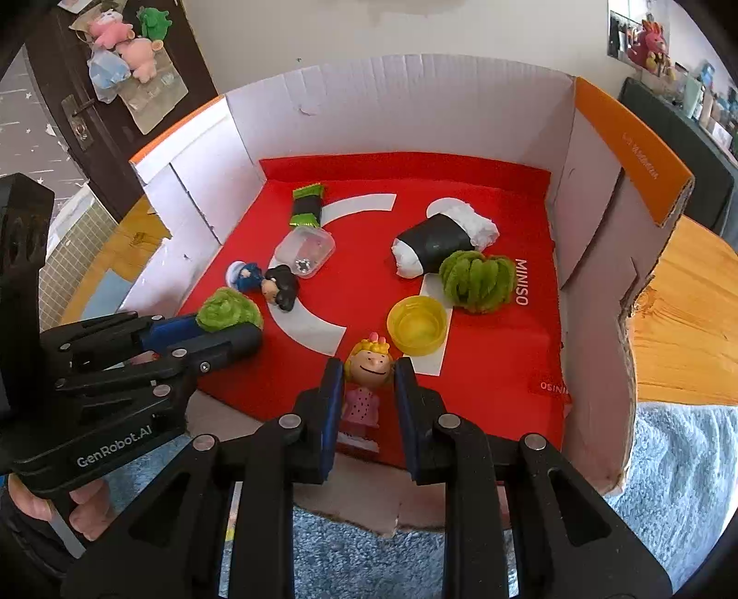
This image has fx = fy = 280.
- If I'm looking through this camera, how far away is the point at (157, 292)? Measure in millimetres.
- 172 millimetres
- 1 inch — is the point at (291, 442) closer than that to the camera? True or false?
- false
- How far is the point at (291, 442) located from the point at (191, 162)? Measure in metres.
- 0.214 metres
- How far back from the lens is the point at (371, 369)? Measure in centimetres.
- 11.1 centimetres
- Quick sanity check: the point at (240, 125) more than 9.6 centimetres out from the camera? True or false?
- true
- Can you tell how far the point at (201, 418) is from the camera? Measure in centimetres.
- 12.9 centimetres
